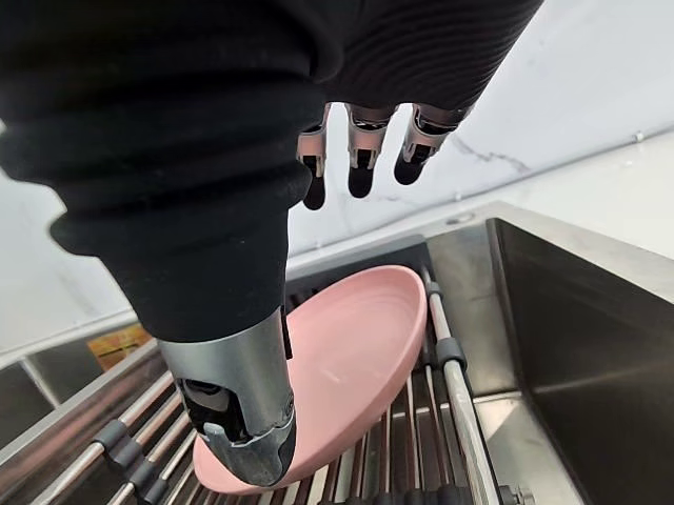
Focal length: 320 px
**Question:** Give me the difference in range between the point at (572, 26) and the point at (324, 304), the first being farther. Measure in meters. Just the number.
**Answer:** 0.071

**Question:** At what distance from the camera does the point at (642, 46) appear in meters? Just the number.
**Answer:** 0.354

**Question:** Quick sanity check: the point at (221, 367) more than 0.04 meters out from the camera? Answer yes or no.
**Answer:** Yes

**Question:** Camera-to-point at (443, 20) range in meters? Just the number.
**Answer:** 0.060

